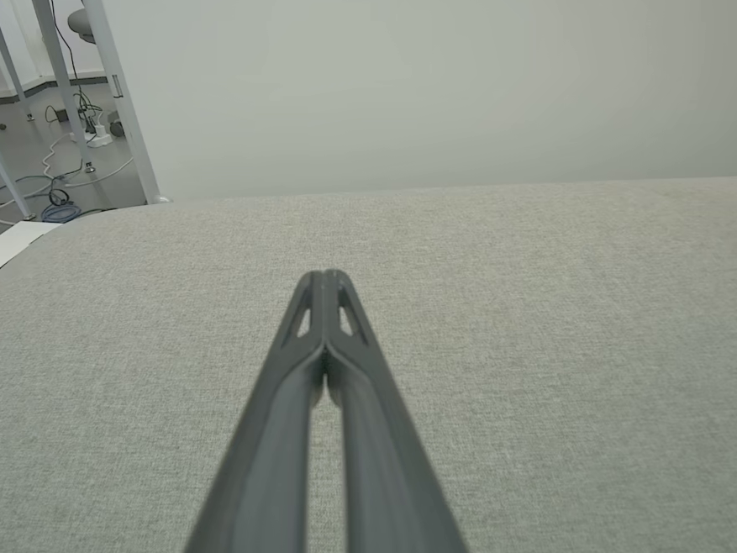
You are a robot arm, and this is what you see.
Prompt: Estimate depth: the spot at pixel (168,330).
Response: 283 mm

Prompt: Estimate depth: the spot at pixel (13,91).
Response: 2109 mm

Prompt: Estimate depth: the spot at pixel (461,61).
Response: 606 mm

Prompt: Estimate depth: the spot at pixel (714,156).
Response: 734 mm

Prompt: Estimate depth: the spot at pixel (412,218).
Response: 408 mm

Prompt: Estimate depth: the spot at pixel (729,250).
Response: 365 mm

